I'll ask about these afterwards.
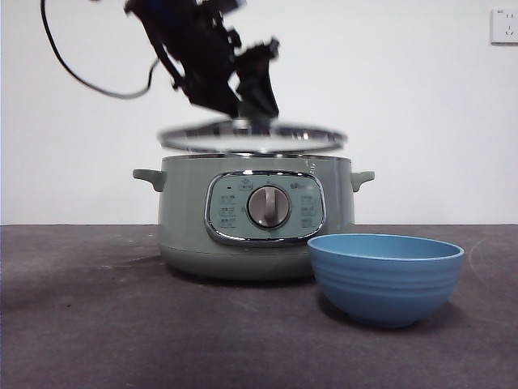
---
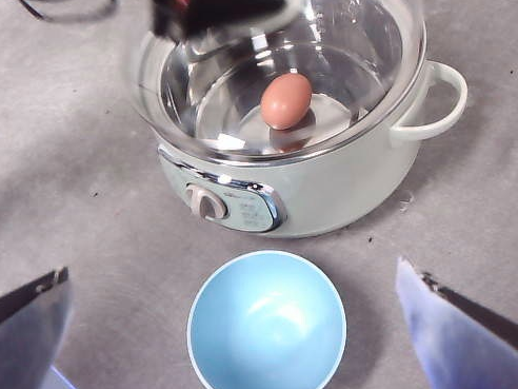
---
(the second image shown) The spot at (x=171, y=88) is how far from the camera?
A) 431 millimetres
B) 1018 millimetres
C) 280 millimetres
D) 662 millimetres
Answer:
A
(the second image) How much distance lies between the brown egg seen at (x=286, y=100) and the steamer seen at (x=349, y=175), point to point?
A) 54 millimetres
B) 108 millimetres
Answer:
B
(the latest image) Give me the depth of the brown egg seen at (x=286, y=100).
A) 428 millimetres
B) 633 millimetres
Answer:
A
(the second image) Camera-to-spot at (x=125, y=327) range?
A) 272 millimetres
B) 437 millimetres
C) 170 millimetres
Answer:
B
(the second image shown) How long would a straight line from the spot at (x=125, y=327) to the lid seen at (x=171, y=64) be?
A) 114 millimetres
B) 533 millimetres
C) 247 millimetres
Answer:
C
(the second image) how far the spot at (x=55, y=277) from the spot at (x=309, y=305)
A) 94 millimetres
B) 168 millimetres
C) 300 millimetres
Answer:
C
